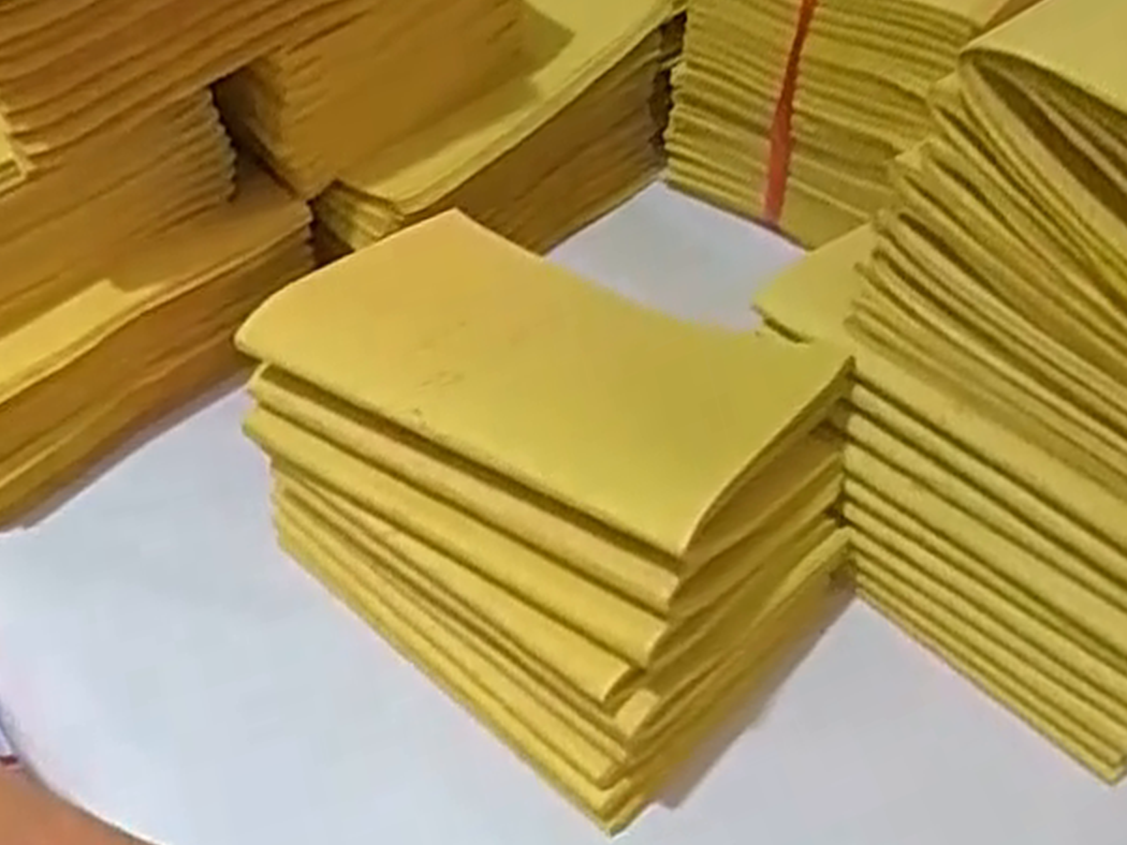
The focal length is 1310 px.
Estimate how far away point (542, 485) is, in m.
0.373
